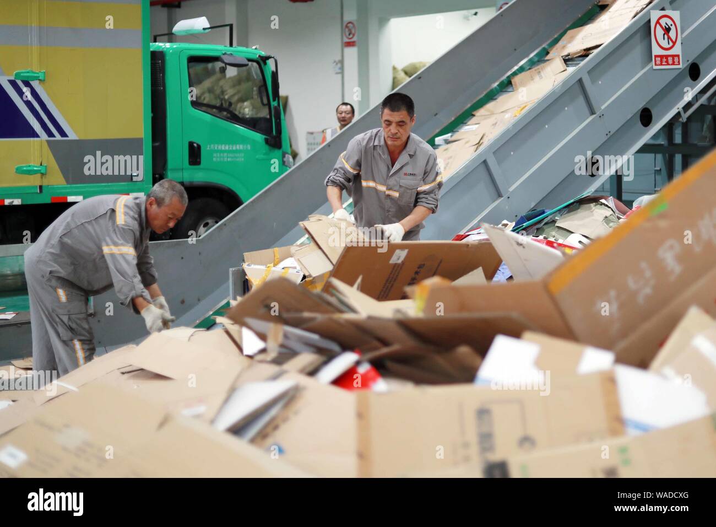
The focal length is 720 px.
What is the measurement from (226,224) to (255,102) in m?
2.45

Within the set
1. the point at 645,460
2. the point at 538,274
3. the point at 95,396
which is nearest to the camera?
the point at 645,460

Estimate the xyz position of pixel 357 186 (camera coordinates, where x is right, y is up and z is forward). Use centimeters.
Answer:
(0, 42, 394)

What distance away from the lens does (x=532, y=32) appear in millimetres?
6031

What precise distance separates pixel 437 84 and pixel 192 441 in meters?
4.72

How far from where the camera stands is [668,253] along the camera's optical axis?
5.69 feet

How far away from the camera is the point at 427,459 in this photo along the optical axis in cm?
141

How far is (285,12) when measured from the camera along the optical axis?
40.9 ft

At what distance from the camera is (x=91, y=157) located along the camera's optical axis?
18.8 feet

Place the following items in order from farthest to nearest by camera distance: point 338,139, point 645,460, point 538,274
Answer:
point 338,139, point 538,274, point 645,460

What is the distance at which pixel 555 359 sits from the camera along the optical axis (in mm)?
1512

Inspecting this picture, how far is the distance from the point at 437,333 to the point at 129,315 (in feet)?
11.4

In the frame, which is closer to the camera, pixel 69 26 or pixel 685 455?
pixel 685 455

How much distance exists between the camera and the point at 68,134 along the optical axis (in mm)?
5594

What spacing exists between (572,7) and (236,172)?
3409 mm

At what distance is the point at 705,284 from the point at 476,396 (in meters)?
0.72

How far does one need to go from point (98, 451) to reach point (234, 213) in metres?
3.51

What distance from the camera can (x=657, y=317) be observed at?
171cm

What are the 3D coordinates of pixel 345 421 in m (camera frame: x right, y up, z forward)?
(-0.03, -0.34, 1.53)

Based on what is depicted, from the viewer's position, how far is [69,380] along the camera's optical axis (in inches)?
107

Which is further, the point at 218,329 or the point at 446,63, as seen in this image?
the point at 446,63

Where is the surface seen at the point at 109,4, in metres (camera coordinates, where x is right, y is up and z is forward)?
(-1.95, 2.04, 5.66)

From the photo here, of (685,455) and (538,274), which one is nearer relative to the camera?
(685,455)
